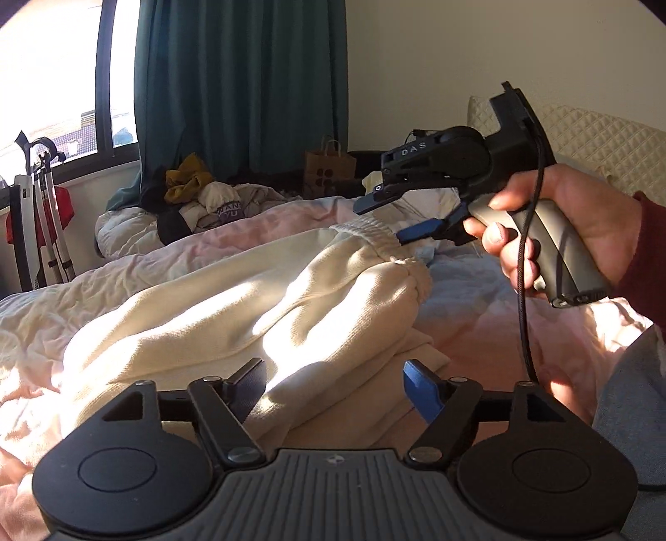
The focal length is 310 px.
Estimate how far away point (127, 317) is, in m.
0.215
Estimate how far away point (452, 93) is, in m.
1.346
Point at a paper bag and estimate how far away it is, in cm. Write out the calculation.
Position in the image: (329, 167)
Edges: (304, 167), (355, 169)
Size in the image = sqrt((355 - 304)**2 + (169 - 167)**2) = 51 px
Real size ~ 28.5 cm
Distance from the camera = focal length * real size / size in the image = 310 * 28.5 / 51 = 173.2 cm
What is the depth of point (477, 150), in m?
0.197
